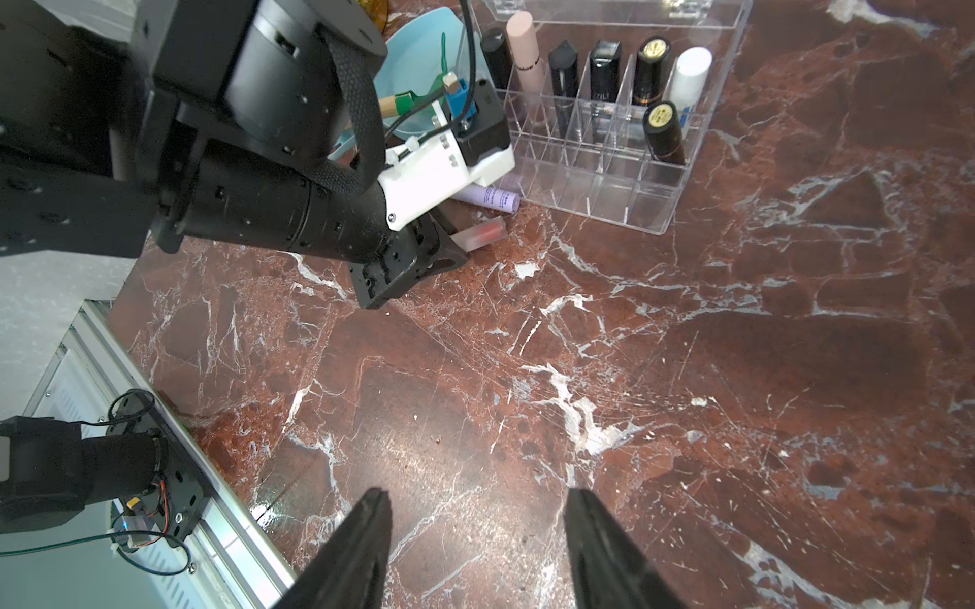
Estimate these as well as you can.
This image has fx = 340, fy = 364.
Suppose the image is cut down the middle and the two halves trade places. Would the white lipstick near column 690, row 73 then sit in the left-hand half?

Yes

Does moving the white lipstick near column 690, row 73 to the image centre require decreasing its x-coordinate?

Yes

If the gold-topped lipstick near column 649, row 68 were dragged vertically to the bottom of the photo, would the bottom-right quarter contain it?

Yes

